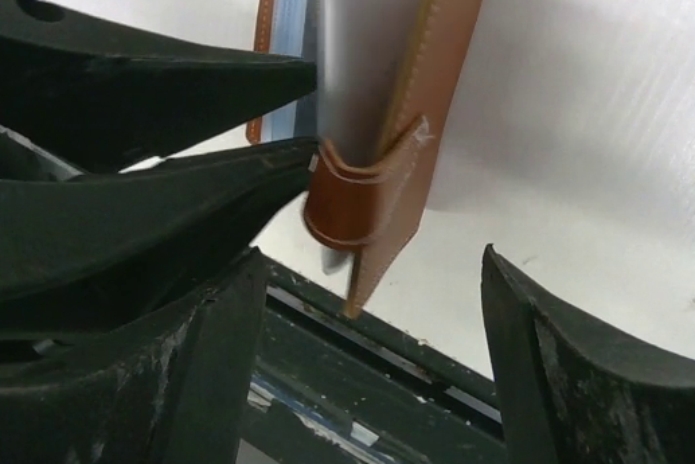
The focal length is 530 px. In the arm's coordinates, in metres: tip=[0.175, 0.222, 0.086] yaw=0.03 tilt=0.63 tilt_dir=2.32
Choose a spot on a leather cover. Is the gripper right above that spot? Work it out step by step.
Leather cover: pixel (364, 213)
Where the gripper would land: (376, 262)
Gap right in the image ≈ 0.007 m (measured parallel to the ground, though from here the point appears left of the landing spot)
Gap up in the image ≈ 0.025 m
Image right, in the arm's axes = (cos(yaw), sin(yaw)) = (cos(0.03), sin(0.03)) = (1.000, 0.030)
Image up, in the arm's axes = (-sin(yaw), cos(yaw)) = (-0.030, 1.000)
Move = gap right * image right + gap up * image up = 0.007 * (1.000, 0.030) + 0.025 * (-0.030, 1.000) = (0.006, 0.025) m
New position = tip + move = (0.175, 0.222) + (0.006, 0.025) = (0.181, 0.247) m
Distance to move = sqrt(0.006^2 + 0.025^2) = 0.026 m
Lined up (within 0.02 m)? 0.026 >= 0.02, so no
